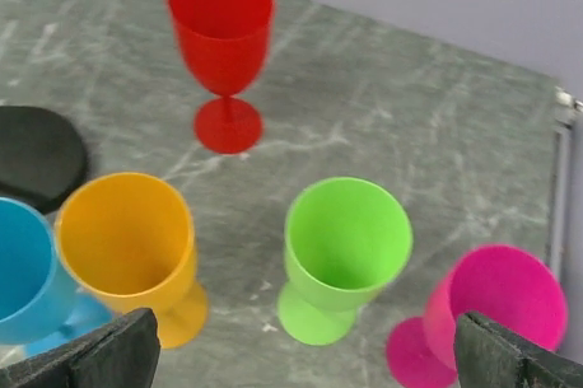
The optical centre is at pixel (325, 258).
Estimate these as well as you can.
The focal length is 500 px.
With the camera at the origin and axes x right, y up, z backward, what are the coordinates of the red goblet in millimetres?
(-91, 221, -432)

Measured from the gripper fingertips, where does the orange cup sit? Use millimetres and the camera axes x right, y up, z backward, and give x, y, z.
(-143, 40, -214)

